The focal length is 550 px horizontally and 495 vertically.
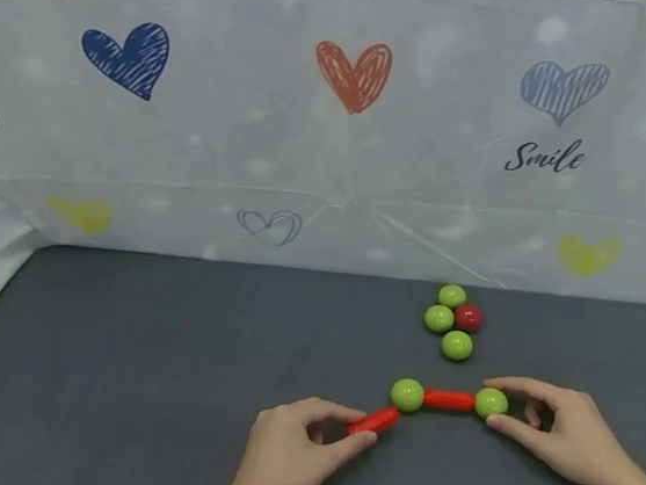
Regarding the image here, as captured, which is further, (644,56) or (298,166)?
(298,166)

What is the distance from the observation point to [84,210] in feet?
2.296

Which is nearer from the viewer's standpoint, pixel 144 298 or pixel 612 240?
pixel 612 240

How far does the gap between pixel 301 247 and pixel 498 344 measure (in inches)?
10.82

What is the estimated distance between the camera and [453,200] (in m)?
0.613

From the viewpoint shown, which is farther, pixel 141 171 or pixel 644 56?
pixel 141 171

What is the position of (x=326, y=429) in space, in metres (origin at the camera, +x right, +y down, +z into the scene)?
(0.004, 0.191, 0.523)

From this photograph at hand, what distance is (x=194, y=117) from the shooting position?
0.582 metres

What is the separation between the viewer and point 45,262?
75.8 centimetres

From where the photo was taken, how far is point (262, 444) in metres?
0.472

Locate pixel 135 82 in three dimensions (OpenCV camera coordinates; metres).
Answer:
(-0.182, -0.175, 0.552)

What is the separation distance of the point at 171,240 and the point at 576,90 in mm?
521

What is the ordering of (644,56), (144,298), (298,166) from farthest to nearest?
(144,298) > (298,166) > (644,56)

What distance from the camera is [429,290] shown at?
702mm

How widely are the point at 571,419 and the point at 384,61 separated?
406mm

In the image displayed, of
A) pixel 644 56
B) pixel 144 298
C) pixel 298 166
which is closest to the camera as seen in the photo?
pixel 644 56

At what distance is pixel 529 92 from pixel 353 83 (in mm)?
170

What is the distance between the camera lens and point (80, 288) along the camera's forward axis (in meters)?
0.724

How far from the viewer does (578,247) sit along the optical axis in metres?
0.643

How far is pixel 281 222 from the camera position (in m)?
0.684

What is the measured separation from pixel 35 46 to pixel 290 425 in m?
0.448

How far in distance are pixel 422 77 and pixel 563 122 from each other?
153 mm

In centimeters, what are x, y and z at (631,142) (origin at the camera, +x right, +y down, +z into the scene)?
(31.9, -11.4, 53.2)
